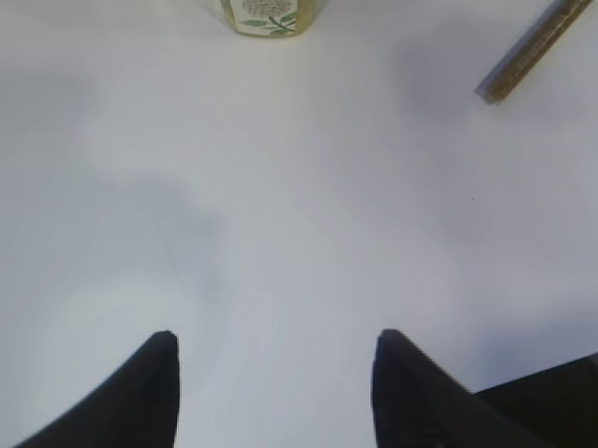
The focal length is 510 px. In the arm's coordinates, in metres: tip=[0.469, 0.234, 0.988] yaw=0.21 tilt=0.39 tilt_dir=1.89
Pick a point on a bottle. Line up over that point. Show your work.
Bottle: pixel (253, 18)
Spot straight below the gripper: (286, 286)
Error right in the image ≈ -0.020 m
Error up in the image ≈ 0.168 m
Image right, in the arm's axes = (cos(yaw), sin(yaw)) = (cos(0.21), sin(0.21)) = (0.978, 0.208)
Image up, in the arm's axes = (-sin(yaw), cos(yaw)) = (-0.208, 0.978)
Move = error right × image right + error up × image up = -0.020 × (0.978, 0.208) + 0.168 × (-0.208, 0.978) = (-0.055, 0.160) m
Goal = tip + move = (0.469, 0.234) + (-0.055, 0.160) = (0.414, 0.394) m
Length of the move = √((-0.055)² + 0.160²) = 0.169 m
Lined up before moving (within 0.02 m)? 0.169 ≥ 0.02, so no
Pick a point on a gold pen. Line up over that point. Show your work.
Gold pen: pixel (537, 49)
Spot straight below the gripper: (286, 286)
Error right in the image ≈ 0.161 m
Error up in the image ≈ 0.155 m
Image right, in the arm's axes = (cos(yaw), sin(yaw)) = (cos(0.21), sin(0.21)) = (0.978, 0.208)
Image up, in the arm's axes = (-sin(yaw), cos(yaw)) = (-0.208, 0.978)
Move = error right × image right + error up × image up = 0.161 × (0.978, 0.208) + 0.155 × (-0.208, 0.978) = (0.125, 0.185) m
Goal = tip + move = (0.469, 0.234) + (0.125, 0.185) = (0.594, 0.419) m
Length of the move = √(0.125² + 0.185²) = 0.223 m
Lined up before moving (within 0.02 m)? 0.223 ≥ 0.02, so no
